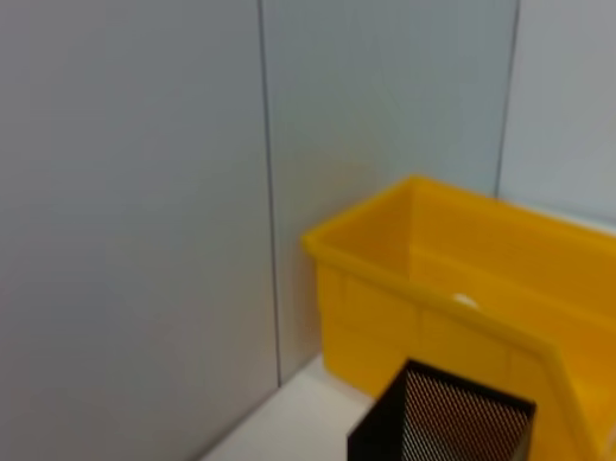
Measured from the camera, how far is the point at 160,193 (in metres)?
0.39

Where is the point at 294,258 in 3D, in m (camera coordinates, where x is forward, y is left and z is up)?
(0.513, 0.009, -0.020)

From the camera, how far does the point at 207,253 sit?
434 millimetres

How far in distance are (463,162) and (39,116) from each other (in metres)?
0.50

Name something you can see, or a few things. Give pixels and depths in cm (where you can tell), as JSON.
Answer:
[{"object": "pen holder", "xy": [448, 442], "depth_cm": 40.5}, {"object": "trash can", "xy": [488, 300]}]

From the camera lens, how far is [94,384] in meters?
0.39

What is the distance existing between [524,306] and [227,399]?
0.760 feet

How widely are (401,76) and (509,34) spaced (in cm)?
22.7

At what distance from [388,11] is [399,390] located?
284 millimetres

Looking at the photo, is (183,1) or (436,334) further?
(436,334)

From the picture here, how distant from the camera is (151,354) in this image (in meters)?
0.42

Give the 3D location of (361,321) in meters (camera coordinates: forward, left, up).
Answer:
(0.499, -0.037, -0.063)

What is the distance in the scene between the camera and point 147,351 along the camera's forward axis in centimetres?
41.4

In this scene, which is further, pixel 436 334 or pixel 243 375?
pixel 243 375

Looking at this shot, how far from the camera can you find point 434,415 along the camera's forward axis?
1.318 feet

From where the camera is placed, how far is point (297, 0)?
0.44 meters

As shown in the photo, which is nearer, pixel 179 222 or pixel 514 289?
pixel 179 222

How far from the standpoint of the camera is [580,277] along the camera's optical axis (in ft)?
1.68
